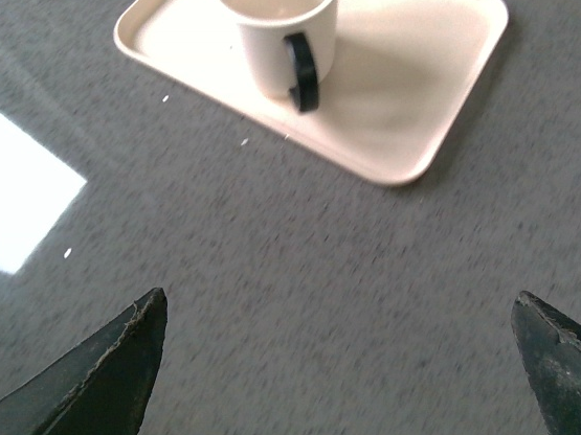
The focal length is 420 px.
Query: Depth reading at point <5, 154>? Measure in inches. No need to be exact.
Result: 14 inches
Query: Depth reading at point <290, 356>? Measure in inches. No need to be exact.
Result: 11 inches
Query: Depth reading at point <447, 414>? Measure in inches. No need to be exact.
Result: 10 inches
